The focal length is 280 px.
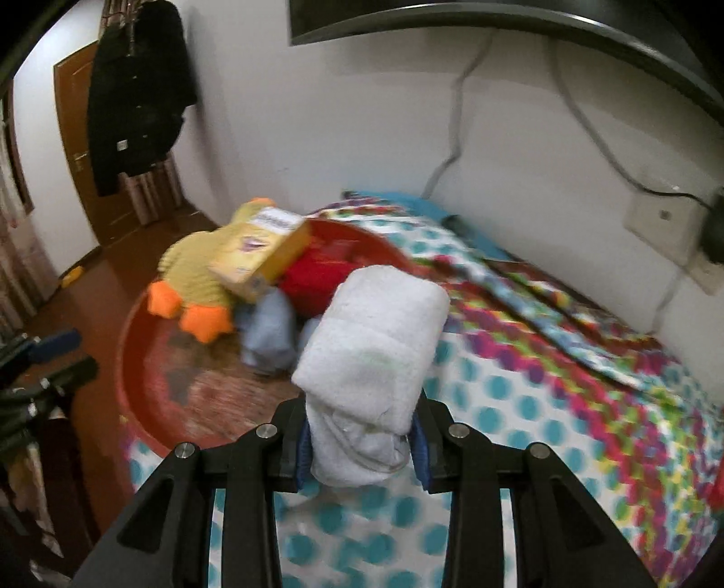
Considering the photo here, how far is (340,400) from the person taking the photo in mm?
80

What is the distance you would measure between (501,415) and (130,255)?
2.545 meters

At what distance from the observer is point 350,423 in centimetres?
8.3

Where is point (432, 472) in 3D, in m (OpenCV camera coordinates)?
(0.019, 0.045, 0.064)

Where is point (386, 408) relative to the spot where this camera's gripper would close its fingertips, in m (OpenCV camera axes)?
(0.007, -0.006, -0.048)

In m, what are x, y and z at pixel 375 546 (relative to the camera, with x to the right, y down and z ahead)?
(0.010, 0.156, 0.132)

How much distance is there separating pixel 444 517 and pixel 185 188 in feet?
8.844

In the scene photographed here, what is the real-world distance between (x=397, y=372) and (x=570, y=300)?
29.4cm

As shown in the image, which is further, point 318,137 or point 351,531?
point 318,137

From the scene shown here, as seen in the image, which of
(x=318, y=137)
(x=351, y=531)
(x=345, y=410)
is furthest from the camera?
(x=318, y=137)

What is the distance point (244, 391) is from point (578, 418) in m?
0.307

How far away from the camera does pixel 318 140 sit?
530 mm

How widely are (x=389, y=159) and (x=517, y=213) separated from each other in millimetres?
237

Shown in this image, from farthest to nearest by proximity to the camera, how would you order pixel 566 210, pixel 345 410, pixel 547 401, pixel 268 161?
pixel 268 161 > pixel 566 210 > pixel 547 401 > pixel 345 410

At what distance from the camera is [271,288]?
0.779 ft

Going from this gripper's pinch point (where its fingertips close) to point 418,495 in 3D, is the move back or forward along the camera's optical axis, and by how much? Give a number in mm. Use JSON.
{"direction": "forward", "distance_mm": 27}

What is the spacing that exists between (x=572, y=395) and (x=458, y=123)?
36.4cm

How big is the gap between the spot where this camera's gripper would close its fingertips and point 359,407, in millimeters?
50

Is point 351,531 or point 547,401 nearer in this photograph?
point 351,531

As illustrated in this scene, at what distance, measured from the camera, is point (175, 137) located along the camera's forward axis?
90.6cm

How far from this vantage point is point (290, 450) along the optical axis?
7.1 centimetres

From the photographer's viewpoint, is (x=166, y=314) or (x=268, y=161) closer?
(x=166, y=314)

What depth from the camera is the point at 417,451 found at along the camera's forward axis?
0.079 metres

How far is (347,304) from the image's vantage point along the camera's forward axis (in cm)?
9.1

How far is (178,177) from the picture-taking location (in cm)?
195.4

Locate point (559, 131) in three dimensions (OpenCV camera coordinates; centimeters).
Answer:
(23.4, -20.8, 21.7)

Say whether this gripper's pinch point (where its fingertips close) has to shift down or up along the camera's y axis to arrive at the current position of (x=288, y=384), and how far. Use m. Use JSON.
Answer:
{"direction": "down", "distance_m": 0.030}
